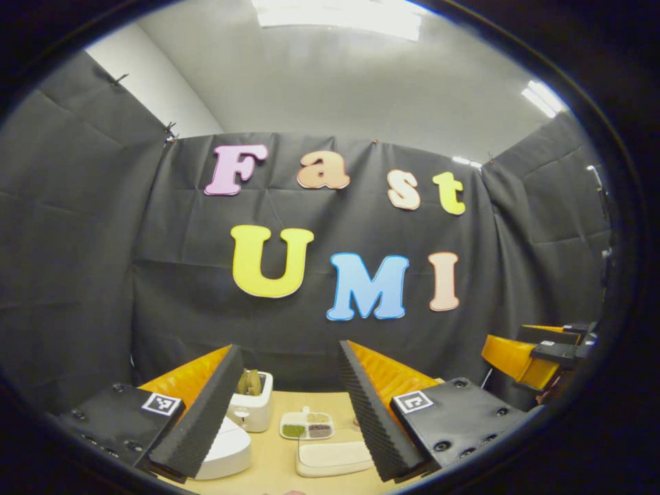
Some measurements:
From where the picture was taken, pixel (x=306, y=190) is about 38.4 inches away.
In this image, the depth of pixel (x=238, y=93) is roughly 62.4 inches.
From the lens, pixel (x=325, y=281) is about 35.9 inches away.
